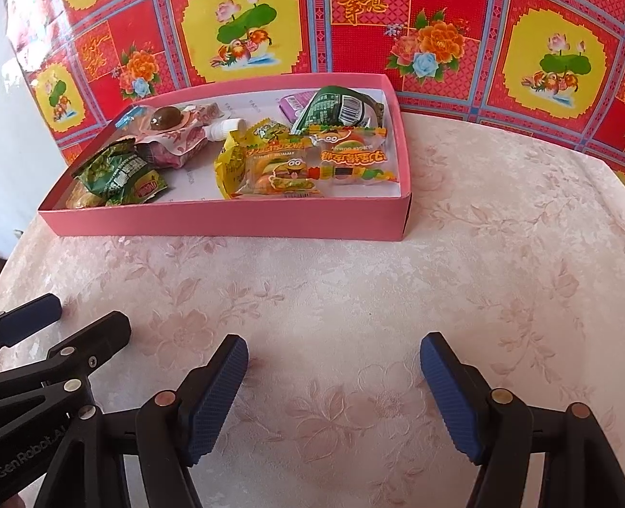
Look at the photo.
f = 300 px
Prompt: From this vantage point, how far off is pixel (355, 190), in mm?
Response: ~165 mm.

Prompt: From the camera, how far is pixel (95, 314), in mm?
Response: ~141 mm.

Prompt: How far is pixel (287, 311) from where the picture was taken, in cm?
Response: ~13.4 cm.

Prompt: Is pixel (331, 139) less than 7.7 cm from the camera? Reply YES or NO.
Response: NO.

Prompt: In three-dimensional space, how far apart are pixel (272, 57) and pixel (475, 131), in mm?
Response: ~196 mm.

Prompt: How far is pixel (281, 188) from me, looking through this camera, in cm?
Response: ~15.6 cm.

